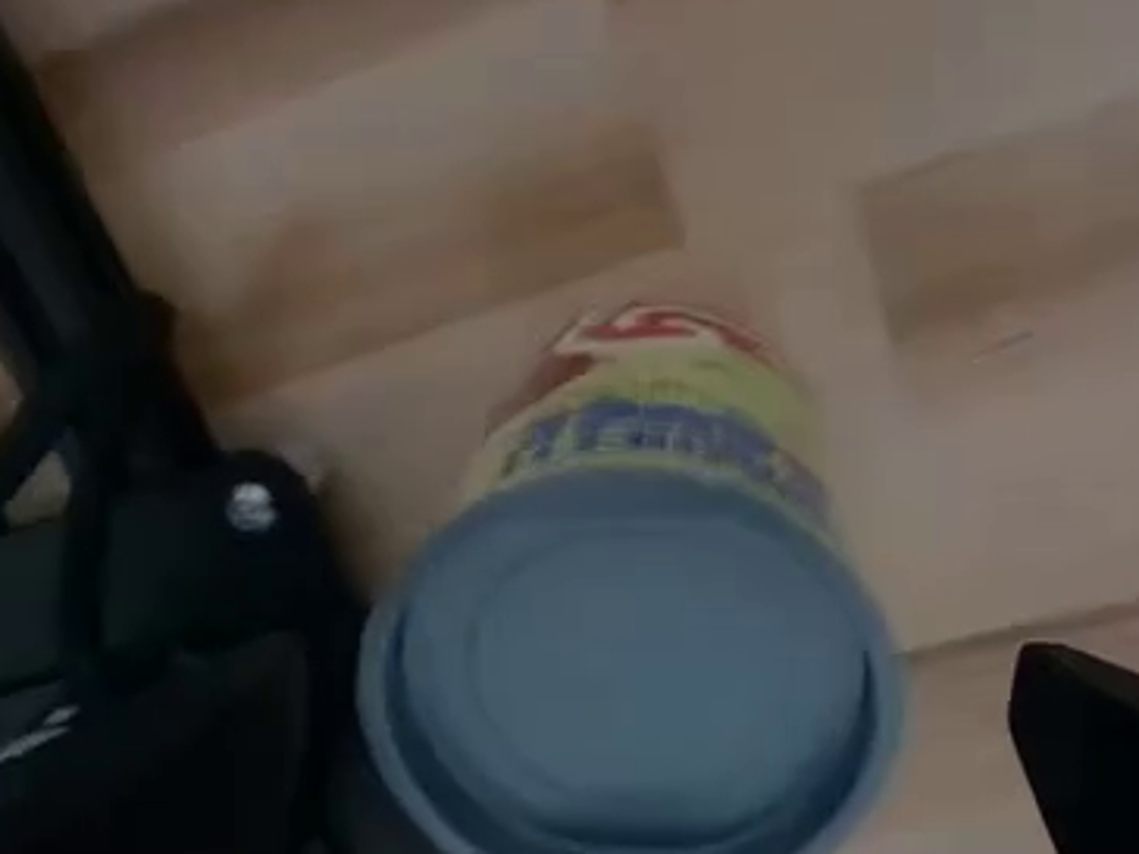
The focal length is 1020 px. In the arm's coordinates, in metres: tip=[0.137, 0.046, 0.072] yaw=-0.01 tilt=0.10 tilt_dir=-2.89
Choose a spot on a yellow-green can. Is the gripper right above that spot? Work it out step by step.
Yellow-green can: at (633, 686)
Going straight down, the gripper lands at: (686, 635)
Offset right in the image ≈ -0.007 m
Offset up in the image ≈ -0.008 m
Image right, in the arm's axes = (cos(yaw), sin(yaw)) = (cos(-0.01), sin(-0.01)) = (1.000, -0.010)
Image up, in the arm's axes = (-sin(yaw), cos(yaw)) = (0.010, 1.000)
Move = offset right · image right + offset up · image up = -0.007 · (1.000, -0.010) + (-0.008) · (0.010, 1.000) = (-0.007, -0.008) m
New position = tip + move = (0.137, 0.046) + (-0.007, -0.008) = (0.130, 0.038) m
Length of the move = √((-0.007)² + (-0.008)²) = 0.011 m
Lined up (within 0.02 m)? 0.011 < 0.02, so yes
